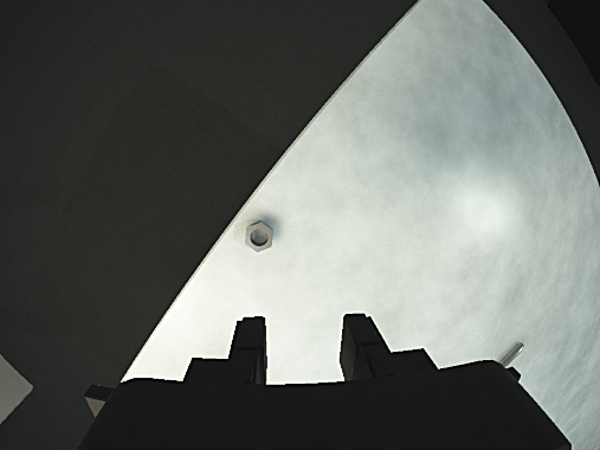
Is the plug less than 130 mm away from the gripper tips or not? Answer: No
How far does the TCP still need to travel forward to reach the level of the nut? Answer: It's 103 mm.
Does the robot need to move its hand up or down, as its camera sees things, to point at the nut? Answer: Nudge it up.
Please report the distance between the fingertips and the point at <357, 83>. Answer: roughly 181 mm
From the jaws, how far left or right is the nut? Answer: For the nut: 26 mm left.
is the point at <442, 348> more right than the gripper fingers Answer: Yes
